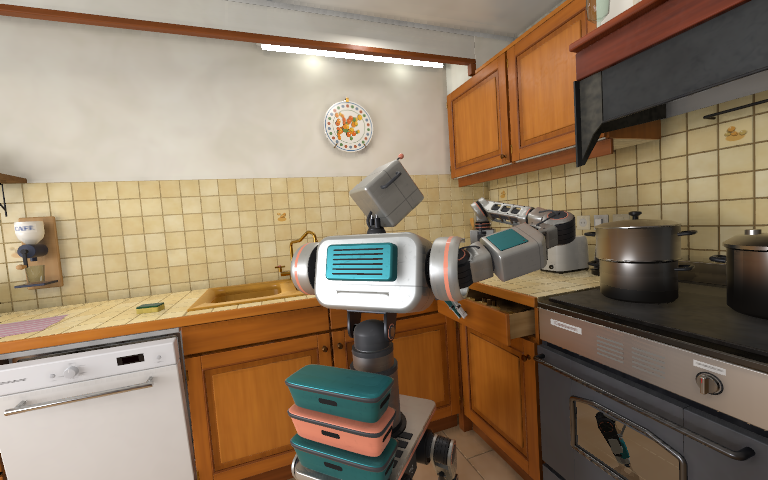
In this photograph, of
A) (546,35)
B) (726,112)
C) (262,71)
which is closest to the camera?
(726,112)

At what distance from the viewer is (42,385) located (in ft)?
3.962

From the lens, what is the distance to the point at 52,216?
1.772 m

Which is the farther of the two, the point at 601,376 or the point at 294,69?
the point at 294,69

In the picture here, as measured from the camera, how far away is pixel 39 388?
1207mm

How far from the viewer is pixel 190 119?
199.8 cm

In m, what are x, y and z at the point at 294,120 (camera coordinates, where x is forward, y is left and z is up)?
(2.203, 0.607, 0.811)

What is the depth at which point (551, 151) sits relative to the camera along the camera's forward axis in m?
1.684

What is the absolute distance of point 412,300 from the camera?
0.976 m

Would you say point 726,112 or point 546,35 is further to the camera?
point 546,35

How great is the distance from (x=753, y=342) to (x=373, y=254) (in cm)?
96.0

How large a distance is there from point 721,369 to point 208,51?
106.60 inches

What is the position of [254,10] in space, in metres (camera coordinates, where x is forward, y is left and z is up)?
(1.752, 0.699, 1.238)

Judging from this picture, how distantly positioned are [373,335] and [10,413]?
4.325ft

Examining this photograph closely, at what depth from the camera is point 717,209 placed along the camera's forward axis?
4.454 ft

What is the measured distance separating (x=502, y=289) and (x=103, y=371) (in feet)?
5.485

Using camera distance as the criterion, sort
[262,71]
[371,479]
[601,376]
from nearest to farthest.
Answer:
[371,479] < [601,376] < [262,71]

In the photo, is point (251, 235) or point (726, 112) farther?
point (251, 235)

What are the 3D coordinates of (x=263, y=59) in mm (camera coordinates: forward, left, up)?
(2126, 789, 1182)

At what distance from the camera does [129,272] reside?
1913 mm

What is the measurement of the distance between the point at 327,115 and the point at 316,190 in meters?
0.524

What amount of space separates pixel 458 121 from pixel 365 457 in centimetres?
223.7

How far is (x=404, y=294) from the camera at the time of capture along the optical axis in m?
0.989
